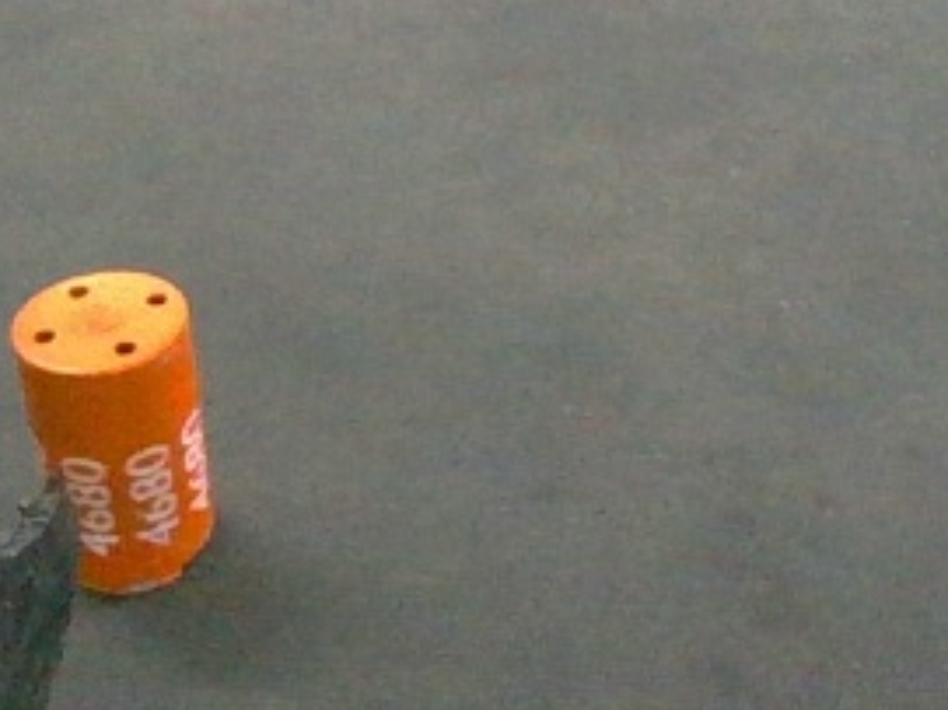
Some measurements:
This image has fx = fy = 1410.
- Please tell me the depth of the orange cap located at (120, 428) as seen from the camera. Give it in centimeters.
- Close to 35.3 cm.
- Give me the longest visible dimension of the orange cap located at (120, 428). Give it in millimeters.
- Roughly 88 mm at its longest.
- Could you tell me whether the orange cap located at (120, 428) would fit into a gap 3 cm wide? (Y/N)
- N
